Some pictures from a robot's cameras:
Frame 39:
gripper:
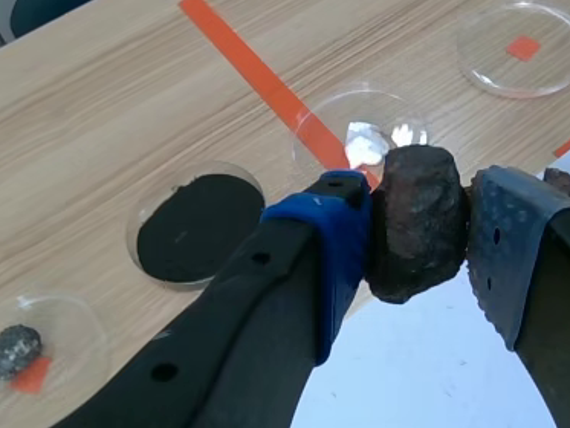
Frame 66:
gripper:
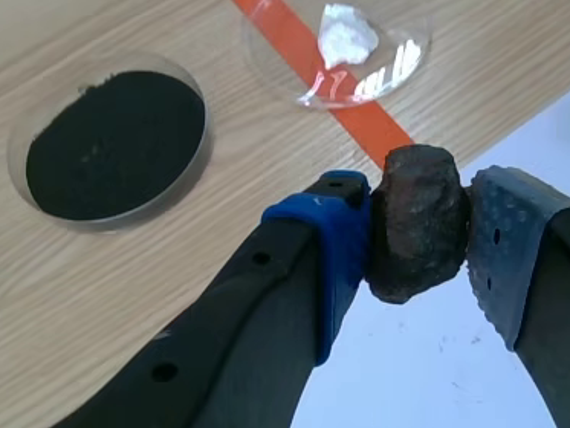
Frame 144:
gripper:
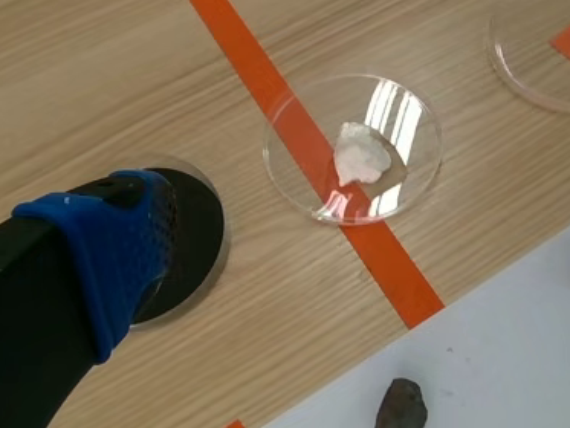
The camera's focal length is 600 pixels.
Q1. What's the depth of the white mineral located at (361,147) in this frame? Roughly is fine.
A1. 287mm

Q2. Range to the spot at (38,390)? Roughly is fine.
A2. 87mm

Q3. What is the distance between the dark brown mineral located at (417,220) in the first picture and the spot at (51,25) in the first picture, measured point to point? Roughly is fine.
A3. 500mm

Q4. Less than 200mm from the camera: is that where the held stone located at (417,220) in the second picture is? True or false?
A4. true

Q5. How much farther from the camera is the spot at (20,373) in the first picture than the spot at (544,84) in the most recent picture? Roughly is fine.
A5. 50mm

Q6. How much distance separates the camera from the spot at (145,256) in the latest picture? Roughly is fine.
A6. 109mm

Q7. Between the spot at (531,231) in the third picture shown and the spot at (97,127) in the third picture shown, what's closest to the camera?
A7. the spot at (531,231) in the third picture shown

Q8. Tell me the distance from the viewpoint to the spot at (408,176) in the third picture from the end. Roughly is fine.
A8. 118mm

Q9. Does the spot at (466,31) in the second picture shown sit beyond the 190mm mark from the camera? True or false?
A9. true

